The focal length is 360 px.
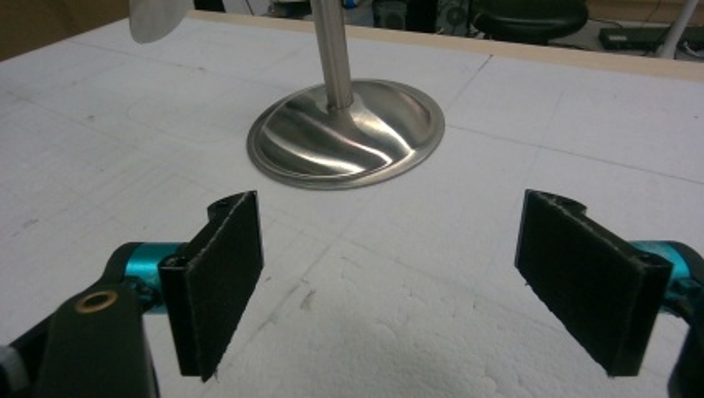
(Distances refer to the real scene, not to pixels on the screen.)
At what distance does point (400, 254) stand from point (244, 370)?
0.283 ft

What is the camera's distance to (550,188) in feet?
0.657

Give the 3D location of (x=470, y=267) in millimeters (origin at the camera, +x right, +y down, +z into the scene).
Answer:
(56, 32, 168)

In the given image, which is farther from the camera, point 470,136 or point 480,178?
point 470,136

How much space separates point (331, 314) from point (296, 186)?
93 millimetres

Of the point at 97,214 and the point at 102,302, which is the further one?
the point at 97,214

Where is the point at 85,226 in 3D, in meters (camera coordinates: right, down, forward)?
(-0.165, 0.016, 0.222)

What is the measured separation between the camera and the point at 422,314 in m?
0.154

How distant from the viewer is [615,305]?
6.7cm

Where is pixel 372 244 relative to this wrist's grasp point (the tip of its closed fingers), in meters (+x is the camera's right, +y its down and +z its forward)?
(0.002, 0.015, 0.073)

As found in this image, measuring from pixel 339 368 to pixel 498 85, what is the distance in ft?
0.828

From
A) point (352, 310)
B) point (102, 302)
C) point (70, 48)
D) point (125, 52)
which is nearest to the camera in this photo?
point (102, 302)

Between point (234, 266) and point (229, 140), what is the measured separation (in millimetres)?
211

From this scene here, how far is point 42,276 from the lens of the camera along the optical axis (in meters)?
0.196

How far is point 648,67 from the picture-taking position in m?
0.287

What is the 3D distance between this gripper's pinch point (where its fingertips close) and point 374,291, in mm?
63

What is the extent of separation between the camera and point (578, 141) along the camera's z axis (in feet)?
0.746

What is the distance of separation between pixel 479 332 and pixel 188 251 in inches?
4.71

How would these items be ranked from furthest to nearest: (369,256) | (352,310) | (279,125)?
1. (279,125)
2. (369,256)
3. (352,310)

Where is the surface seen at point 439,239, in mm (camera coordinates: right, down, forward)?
(45, 20, 182)

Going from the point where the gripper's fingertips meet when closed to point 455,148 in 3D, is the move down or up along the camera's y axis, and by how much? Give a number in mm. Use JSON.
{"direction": "up", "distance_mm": 42}

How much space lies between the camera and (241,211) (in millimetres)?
92

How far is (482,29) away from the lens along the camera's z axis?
1.016 m

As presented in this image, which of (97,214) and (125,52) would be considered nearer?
(97,214)

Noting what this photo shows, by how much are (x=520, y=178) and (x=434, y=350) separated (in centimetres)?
11.8

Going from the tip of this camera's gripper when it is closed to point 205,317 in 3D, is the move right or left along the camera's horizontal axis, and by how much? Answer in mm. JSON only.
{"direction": "left", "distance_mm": 38}

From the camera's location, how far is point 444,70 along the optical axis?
320mm
